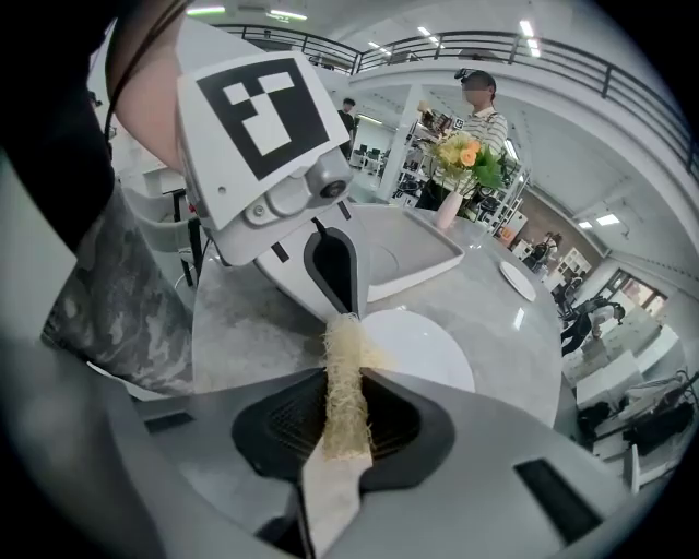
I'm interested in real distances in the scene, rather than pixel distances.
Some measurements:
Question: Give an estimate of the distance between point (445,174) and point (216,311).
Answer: Looks like 604 mm.

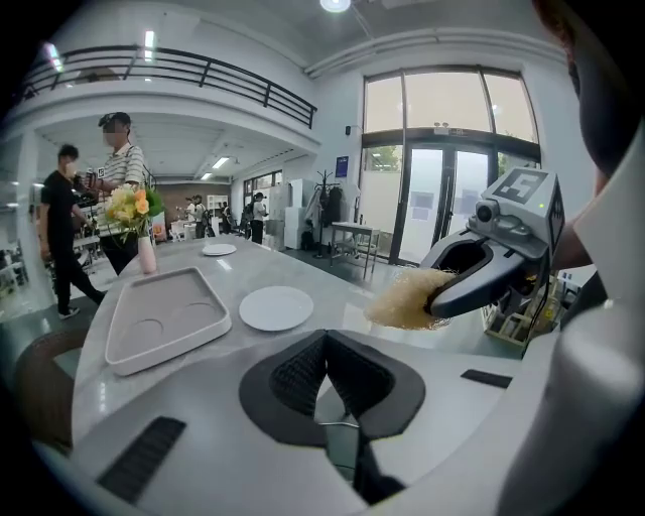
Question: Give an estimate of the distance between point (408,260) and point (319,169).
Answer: Looks like 2708 mm.

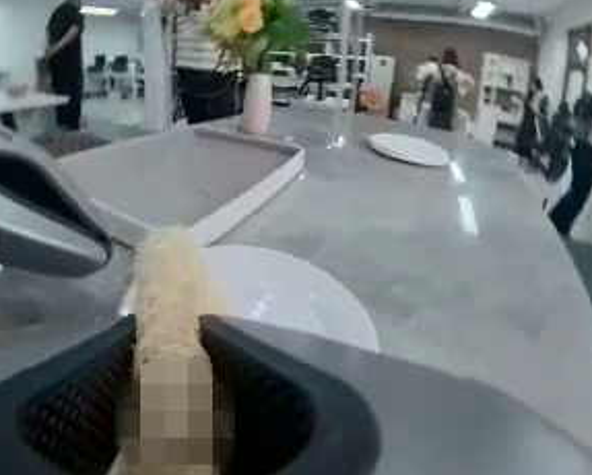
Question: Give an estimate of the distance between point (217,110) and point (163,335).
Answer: Looks like 1310 mm.

